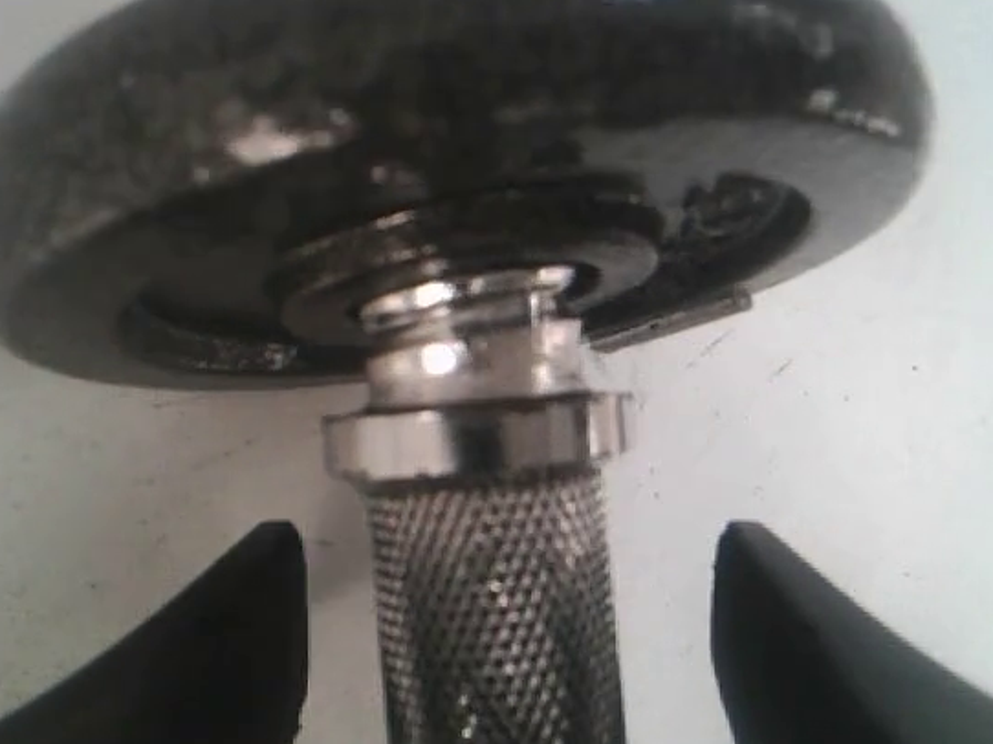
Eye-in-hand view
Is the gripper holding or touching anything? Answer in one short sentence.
No, its two dark fingers are open and not touching anything.
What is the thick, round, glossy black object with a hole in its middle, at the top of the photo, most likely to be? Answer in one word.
Plate
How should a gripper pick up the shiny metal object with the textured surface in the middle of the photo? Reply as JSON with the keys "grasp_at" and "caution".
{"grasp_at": "the textured section below the smooth collar", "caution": "grip firmly and lift slowly, as it may be heavy and joined to the black disc"}
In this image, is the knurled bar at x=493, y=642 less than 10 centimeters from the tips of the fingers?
Yes
